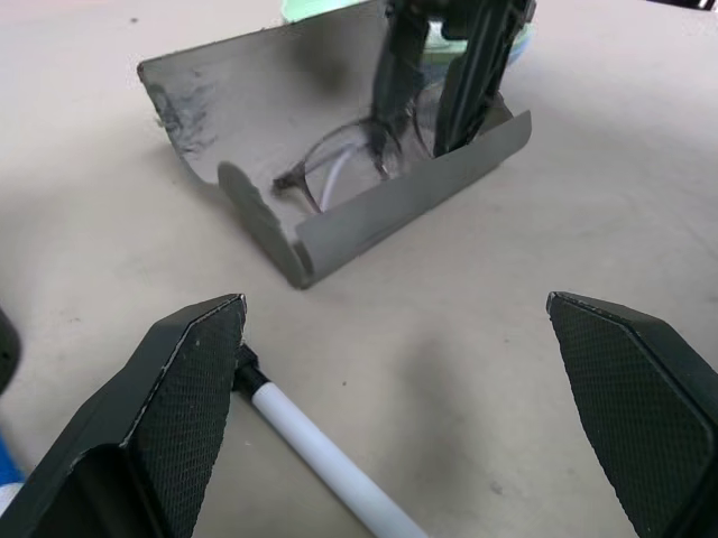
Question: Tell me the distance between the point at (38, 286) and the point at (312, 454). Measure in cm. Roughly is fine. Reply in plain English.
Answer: Straight-line distance, the point at (38, 286) to the point at (312, 454): 12 cm.

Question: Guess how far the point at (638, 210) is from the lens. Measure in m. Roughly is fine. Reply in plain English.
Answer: From the lens, the point at (638, 210) is about 0.21 m away.

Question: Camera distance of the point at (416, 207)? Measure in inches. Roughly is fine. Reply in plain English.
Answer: The camera sees the point at (416, 207) at a depth of 8 in.

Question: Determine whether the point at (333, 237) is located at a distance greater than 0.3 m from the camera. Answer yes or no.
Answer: no

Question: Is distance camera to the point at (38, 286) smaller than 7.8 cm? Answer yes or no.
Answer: no

